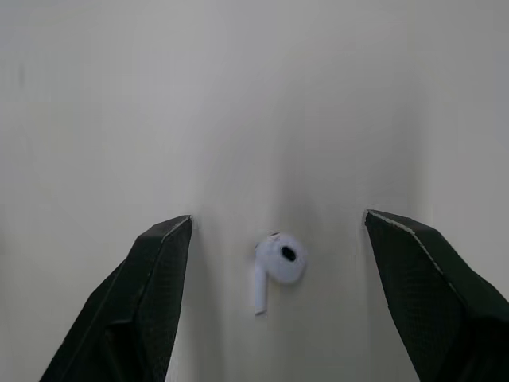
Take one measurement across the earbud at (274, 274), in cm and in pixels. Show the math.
Actual size: about 1.6 cm
Edges: (254, 274), (301, 274)
Size in the image = 301 - 254 = 47 px
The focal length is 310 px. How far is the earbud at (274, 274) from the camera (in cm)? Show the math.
Depth = focal length * actual size / size in the image = 310 * 1.6 / 47 = 10.6 cm
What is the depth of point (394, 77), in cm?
10.4
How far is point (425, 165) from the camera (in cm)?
10.5
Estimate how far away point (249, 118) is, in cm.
10.5
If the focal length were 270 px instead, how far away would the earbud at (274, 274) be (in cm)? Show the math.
Depth = focal length * actual size / size in the image = 270 * 1.6 / 47 = 9.2 cm
